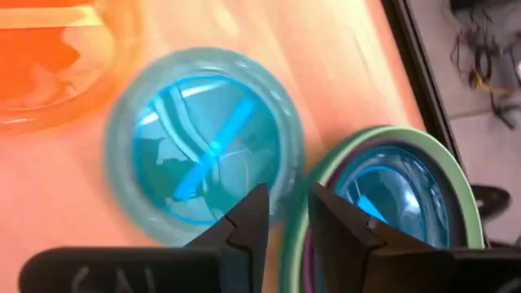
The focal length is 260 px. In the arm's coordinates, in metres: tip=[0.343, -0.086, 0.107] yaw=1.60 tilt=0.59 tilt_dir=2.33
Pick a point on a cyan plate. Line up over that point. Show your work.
Cyan plate: at (203, 146)
Going straight down, the gripper lands at: (211, 173)
Error right in the image ≈ -0.006 m
Error up in the image ≈ 0.021 m
Image right, in the arm's axes = (cos(yaw), sin(yaw)) = (cos(1.60), sin(1.60)) = (-0.029, 1.000)
Image up, in the arm's axes = (-sin(yaw), cos(yaw)) = (-1.000, -0.029)
Move = error right × image right + error up × image up = -0.006 × (-0.029, 1.000) + 0.021 × (-1.000, -0.029) = (-0.021, -0.007) m
Target = tip + move = (0.343, -0.086) + (-0.021, -0.007) = (0.322, -0.093) m
Distance to move = √((-0.021)² + (-0.007)²) = 0.022 m
Lined up to begin with (within 0.02 m)? 0.022 ≥ 0.02, so no
